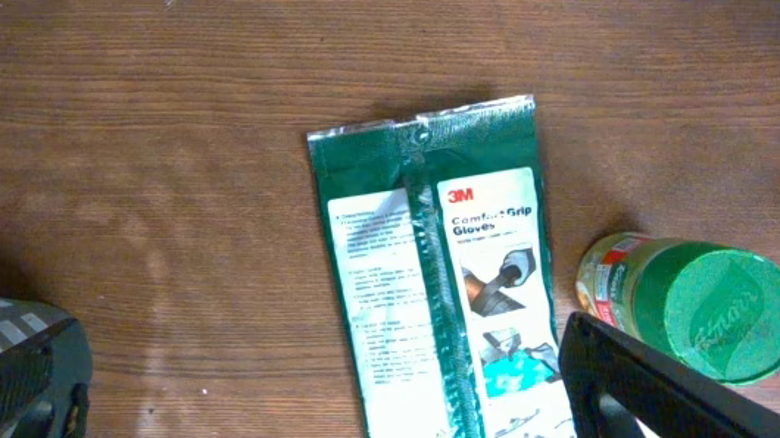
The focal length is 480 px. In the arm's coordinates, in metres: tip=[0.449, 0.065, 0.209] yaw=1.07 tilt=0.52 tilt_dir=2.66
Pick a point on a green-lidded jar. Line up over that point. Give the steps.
Green-lidded jar: at (695, 296)
Going straight down, the gripper lands at: (329, 248)
Offset right in the picture ~ 0.176 m
Offset up in the picture ~ -0.014 m
Picture right, in the arm's axes = (cos(yaw), sin(yaw)) = (cos(1.07), sin(1.07)) = (0.480, 0.877)
Picture up, in the arm's axes = (-sin(yaw), cos(yaw)) = (-0.877, 0.480)
Move = offset right * picture right + offset up * picture up = 0.176 * (0.480, 0.877) + (-0.014) * (-0.877, 0.480) = (0.097, 0.148) m
Target = tip + move = (0.449, 0.065) + (0.097, 0.148) = (0.546, 0.213) m
Length of the move = sqrt(0.097**2 + 0.148**2) = 0.177 m
Lined up to begin with (within 0.02 m)? 0.177 >= 0.02, so no
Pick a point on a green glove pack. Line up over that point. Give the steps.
Green glove pack: at (430, 180)
Going straight down, the gripper lands at: (329, 248)
Offset right in the picture ~ 0.063 m
Offset up in the picture ~ 0.044 m
Picture right, in the arm's axes = (cos(yaw), sin(yaw)) = (cos(1.07), sin(1.07)) = (0.480, 0.877)
Picture up, in the arm's axes = (-sin(yaw), cos(yaw)) = (-0.877, 0.480)
Move = offset right * picture right + offset up * picture up = 0.063 * (0.480, 0.877) + 0.044 * (-0.877, 0.480) = (-0.008, 0.076) m
Target = tip + move = (0.449, 0.065) + (-0.008, 0.076) = (0.441, 0.141) m
Length of the move = sqrt((-0.008)**2 + 0.076**2) = 0.076 m
Lined up to begin with (within 0.02 m)? 0.076 >= 0.02, so no
